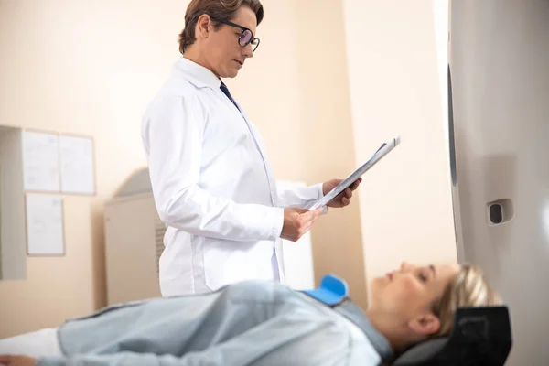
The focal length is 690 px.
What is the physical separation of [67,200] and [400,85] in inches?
65.2

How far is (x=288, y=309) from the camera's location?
3.65 ft

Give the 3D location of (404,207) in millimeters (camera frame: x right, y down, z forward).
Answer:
(556, 103, 2963)

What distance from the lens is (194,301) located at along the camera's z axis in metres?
1.19

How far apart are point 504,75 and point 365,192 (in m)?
1.48

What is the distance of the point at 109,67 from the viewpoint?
11.6ft

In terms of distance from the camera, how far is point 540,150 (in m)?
1.62

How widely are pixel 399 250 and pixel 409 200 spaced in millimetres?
217

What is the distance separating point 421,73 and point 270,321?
216cm

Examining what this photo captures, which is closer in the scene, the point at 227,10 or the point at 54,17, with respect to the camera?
the point at 227,10

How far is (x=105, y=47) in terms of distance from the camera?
11.6 feet

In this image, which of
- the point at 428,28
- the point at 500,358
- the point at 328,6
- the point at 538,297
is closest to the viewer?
the point at 500,358

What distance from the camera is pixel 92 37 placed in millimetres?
3484

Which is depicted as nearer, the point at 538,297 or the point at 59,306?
the point at 538,297

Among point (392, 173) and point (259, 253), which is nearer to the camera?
point (259, 253)

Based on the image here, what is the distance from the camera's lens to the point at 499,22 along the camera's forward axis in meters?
1.72

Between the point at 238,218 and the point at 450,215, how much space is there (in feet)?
5.12

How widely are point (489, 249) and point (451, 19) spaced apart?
599 mm

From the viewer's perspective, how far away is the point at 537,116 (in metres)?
1.64

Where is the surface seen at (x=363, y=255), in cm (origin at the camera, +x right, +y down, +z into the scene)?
(42, 34, 329)

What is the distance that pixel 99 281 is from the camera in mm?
3422

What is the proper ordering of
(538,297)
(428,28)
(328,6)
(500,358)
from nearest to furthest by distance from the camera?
1. (500,358)
2. (538,297)
3. (428,28)
4. (328,6)

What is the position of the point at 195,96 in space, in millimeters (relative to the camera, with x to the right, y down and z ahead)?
(-187, -205, 1644)
